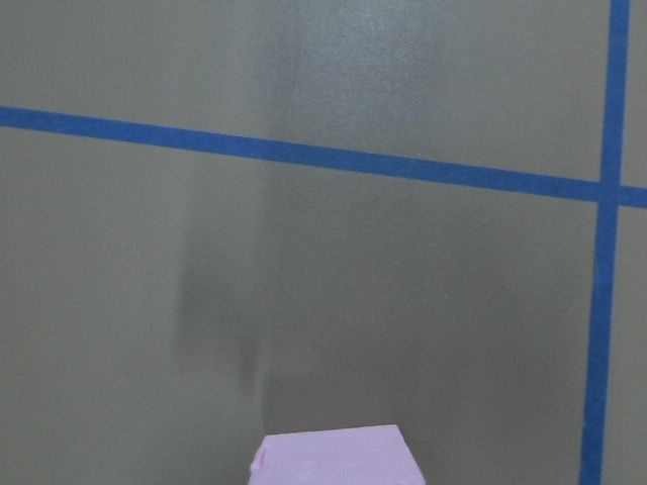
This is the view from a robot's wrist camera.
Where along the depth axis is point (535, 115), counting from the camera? That's 22.8 cm.
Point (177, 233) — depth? The depth is 22.2 cm.
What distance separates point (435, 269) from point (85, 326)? It comes to 16.6 cm.
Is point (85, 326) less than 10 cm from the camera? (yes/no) no
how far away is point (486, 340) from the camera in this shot About 21.8 cm.
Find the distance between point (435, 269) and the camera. Around 22.1 cm.
